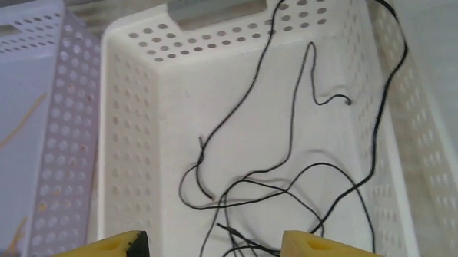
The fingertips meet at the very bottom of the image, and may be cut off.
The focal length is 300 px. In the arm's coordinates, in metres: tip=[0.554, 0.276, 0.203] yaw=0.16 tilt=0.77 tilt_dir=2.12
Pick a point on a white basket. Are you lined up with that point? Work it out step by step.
White basket: at (174, 80)
Spot straight below the gripper: (286, 221)
Offset right in the picture ≈ -0.108 m
Offset up in the picture ≈ 0.146 m
Picture right, in the arm's axes = (cos(yaw), sin(yaw)) = (cos(0.16), sin(0.16)) = (0.987, 0.159)
Picture up, in the arm's axes = (-sin(yaw), cos(yaw)) = (-0.159, 0.987)
Move = offset right · picture right + offset up · picture up = -0.108 · (0.987, 0.159) + 0.146 · (-0.159, 0.987) = (-0.130, 0.127) m
Target = tip + move = (0.554, 0.276) + (-0.130, 0.127) = (0.424, 0.403) m
Distance to move = √((-0.130)² + 0.127²) = 0.182 m
Lined up (within 0.02 m)? 0.182 ≥ 0.02, so no
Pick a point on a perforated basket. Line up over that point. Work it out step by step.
Perforated basket: at (30, 51)
Spot straight below the gripper: (286, 221)
Offset right in the picture ≈ -0.313 m
Offset up in the picture ≈ 0.215 m
Picture right, in the arm's axes = (cos(yaw), sin(yaw)) = (cos(0.16), sin(0.16)) = (0.987, 0.159)
Picture up, in the arm's axes = (-sin(yaw), cos(yaw)) = (-0.159, 0.987)
Move = offset right · picture right + offset up · picture up = -0.313 · (0.987, 0.159) + 0.215 · (-0.159, 0.987) = (-0.343, 0.162) m
Target = tip + move = (0.554, 0.276) + (-0.343, 0.162) = (0.211, 0.438) m
Distance to move = √((-0.343)² + 0.162²) = 0.379 m
Lined up to begin with (within 0.02 m)? 0.379 ≥ 0.02, so no
